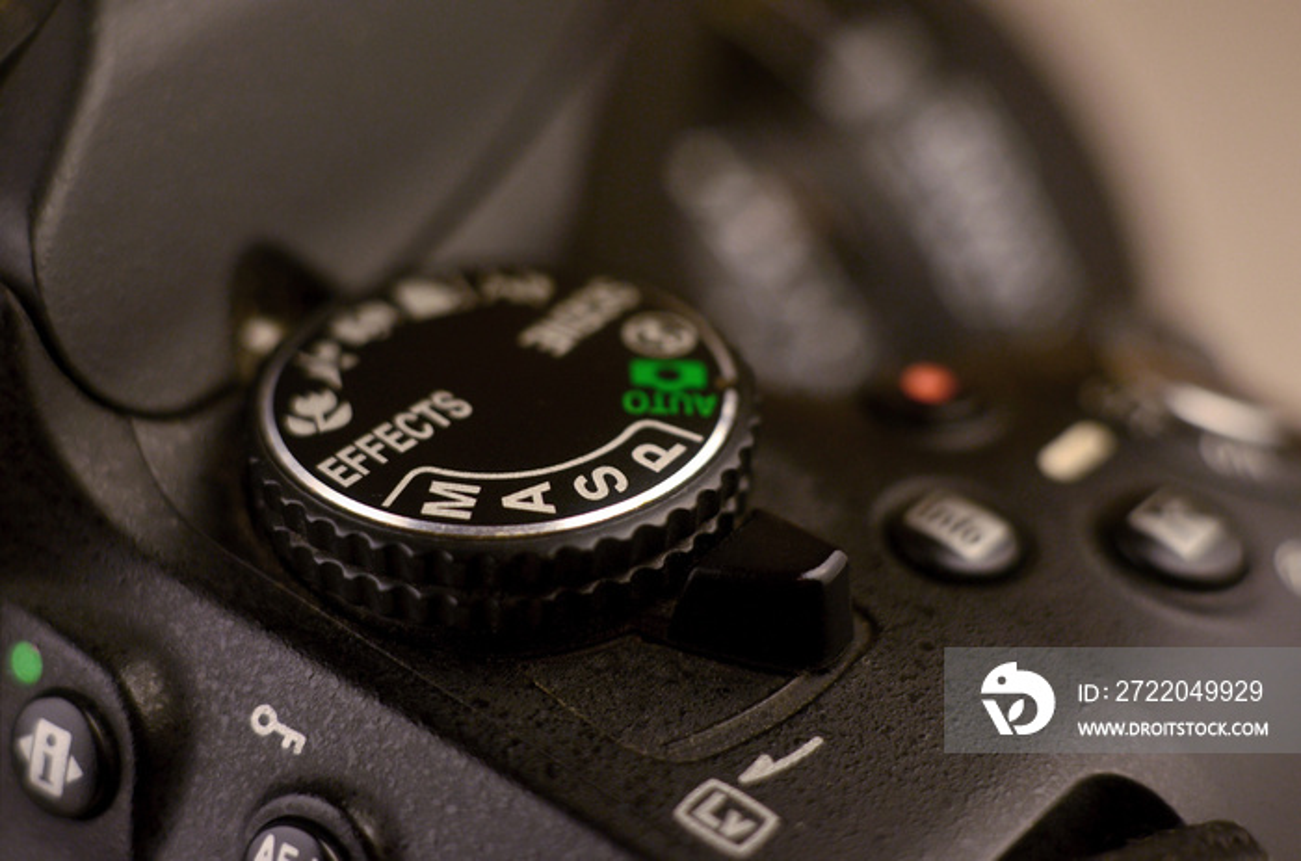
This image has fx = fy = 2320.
estimated 3D distance, the black plastic lever switch at pixel (768, 599) to the camera mode dial at pixel (500, 450): 0.5 inches.
the camera mode dial at pixel (500, 450) z distance from camera: 4.1 inches.
depth at the info button at pixel (956, 538): 4.3 inches.
camera depth of the black plastic lever switch at pixel (768, 599): 4.0 inches.
the point at (785, 688) camera range: 4.0 inches.
depth of the point at (727, 270): 5.6 inches.
estimated 3D distance, the point at (785, 688) to the info button at pixel (956, 538): 0.5 inches.
